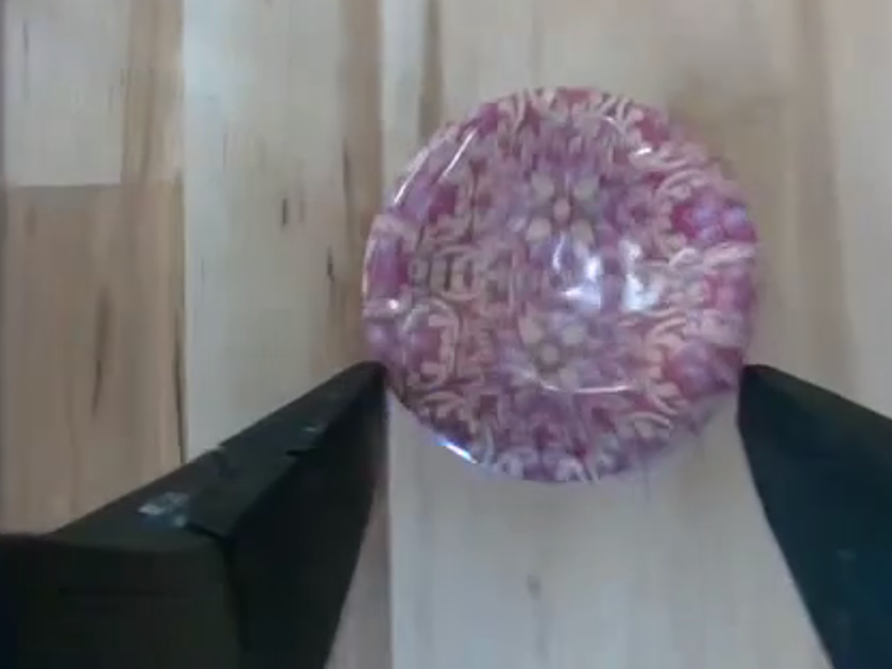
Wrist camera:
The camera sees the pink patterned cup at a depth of 103 millimeters.
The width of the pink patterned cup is 57 millimeters.
